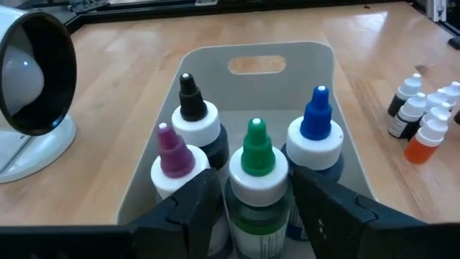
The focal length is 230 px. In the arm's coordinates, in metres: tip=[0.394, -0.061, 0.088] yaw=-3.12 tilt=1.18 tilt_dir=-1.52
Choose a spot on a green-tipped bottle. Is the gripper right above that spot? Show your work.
Green-tipped bottle: at (256, 169)
Spot straight below the gripper: (253, 172)
Error right in the image ~ 0.001 m
Error up in the image ~ -0.006 m
Image right, in the arm's axes = (cos(yaw), sin(yaw)) = (cos(-3.12), sin(-3.12)) = (-1.000, -0.022)
Image up, in the arm's axes = (-sin(yaw), cos(yaw)) = (0.022, -1.000)
Move = error right * image right + error up * image up = 0.001 * (-1.000, -0.022) + (-0.006) * (0.022, -1.000) = (-0.001, 0.006) m
New position = tip + move = (0.394, -0.061) + (-0.001, 0.006) = (0.393, -0.055) m
Length of the move = sqrt((-0.001)**2 + 0.006**2) = 0.006 m
Lined up (within 0.02 m)? 0.006 < 0.02, so yes
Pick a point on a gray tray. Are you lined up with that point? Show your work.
Gray tray: at (259, 53)
Spot straight below the gripper: (253, 172)
Error right in the image ~ 0.015 m
Error up in the image ~ 0.154 m
Image right, in the arm's axes = (cos(yaw), sin(yaw)) = (cos(-3.12), sin(-3.12)) = (-1.000, -0.022)
Image up, in the arm's axes = (-sin(yaw), cos(yaw)) = (0.022, -1.000)
Move = error right * image right + error up * image up = 0.015 * (-1.000, -0.022) + 0.154 * (0.022, -1.000) = (-0.012, -0.154) m
New position = tip + move = (0.394, -0.061) + (-0.012, -0.154) = (0.382, -0.215) m
Length of the move = sqrt((-0.012)**2 + (-0.154)**2) = 0.154 m
Lined up (within 0.02 m)? 0.154 >= 0.02, so no
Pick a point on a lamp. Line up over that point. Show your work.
Lamp: at (36, 72)
Spot straight below the gripper: (253, 172)
Error right in the image ~ -0.195 m
Error up in the image ~ 0.129 m
Image right, in the arm's axes = (cos(yaw), sin(yaw)) = (cos(-3.12), sin(-3.12)) = (-1.000, -0.022)
Image up, in the arm's axes = (-sin(yaw), cos(yaw)) = (0.022, -1.000)
Move = error right * image right + error up * image up = -0.195 * (-1.000, -0.022) + 0.129 * (0.022, -1.000) = (0.198, -0.125) m
New position = tip + move = (0.394, -0.061) + (0.198, -0.125) = (0.592, -0.186) m
Length of the move = sqrt(0.198**2 + (-0.125)**2) = 0.234 m
Lined up before the move (within 0.02 m)? 0.234 >= 0.02, so no
